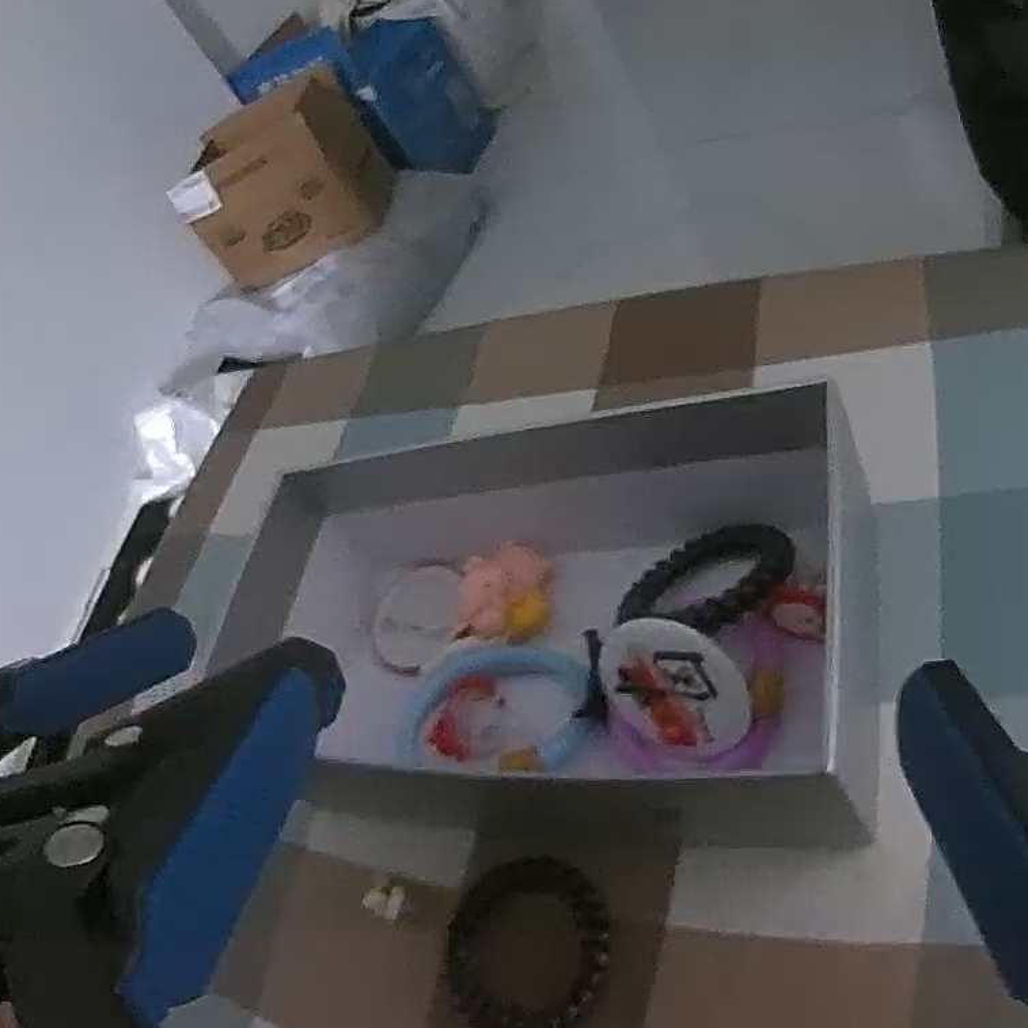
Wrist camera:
<question>What is the distance between the camera and the pink toy located at (508, 584)? Answer in millimetres. A rough figure will do.</question>
<answer>249 mm.</answer>
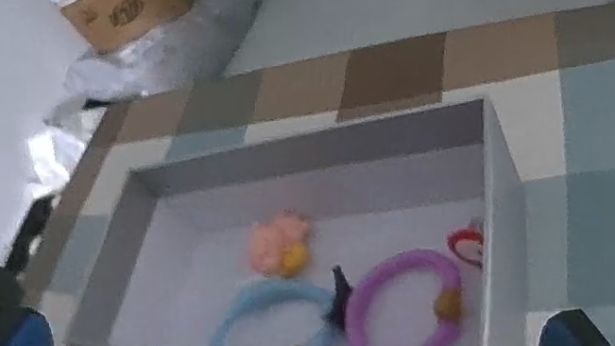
<question>What is the distance between the camera and the pink toy located at (275, 248)? Answer in millimetres. A rough figure will do.</question>
<answer>263 mm.</answer>
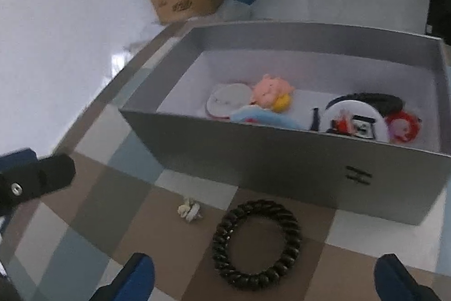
<question>What is the distance between the camera and the pink toy located at (270, 93)? Answer in millimetres. A rough figure will do.</question>
<answer>192 mm.</answer>
